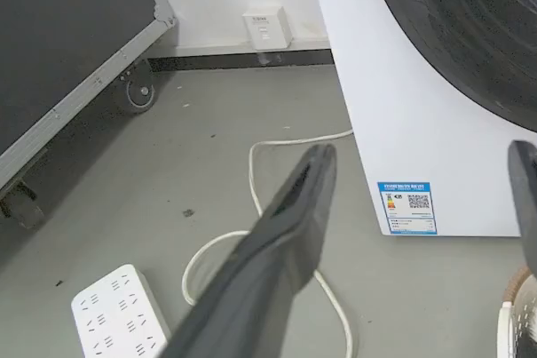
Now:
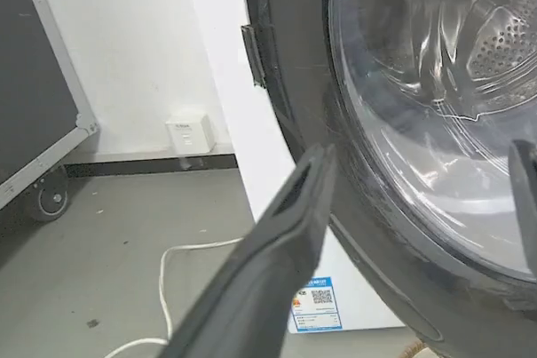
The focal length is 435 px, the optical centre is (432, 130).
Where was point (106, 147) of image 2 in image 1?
[186, 41]
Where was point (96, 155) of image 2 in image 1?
[177, 49]
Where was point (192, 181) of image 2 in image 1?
[271, 77]
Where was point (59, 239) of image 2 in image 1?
[150, 131]
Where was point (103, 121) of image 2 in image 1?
[181, 13]
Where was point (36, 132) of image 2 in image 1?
[117, 24]
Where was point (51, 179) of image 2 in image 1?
[136, 72]
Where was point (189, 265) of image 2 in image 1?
[275, 160]
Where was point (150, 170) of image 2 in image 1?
[230, 65]
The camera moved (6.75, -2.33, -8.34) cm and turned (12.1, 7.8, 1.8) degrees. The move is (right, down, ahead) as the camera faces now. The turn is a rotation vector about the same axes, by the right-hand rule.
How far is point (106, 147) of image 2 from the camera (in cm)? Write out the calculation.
Match in image 1: (186, 41)
Lens distortion: too large to triangulate
Depth ≈ 112.4 cm
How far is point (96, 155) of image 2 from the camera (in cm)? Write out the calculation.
Match in image 1: (177, 49)
Lens distortion: too large to triangulate
Depth ≈ 113.3 cm
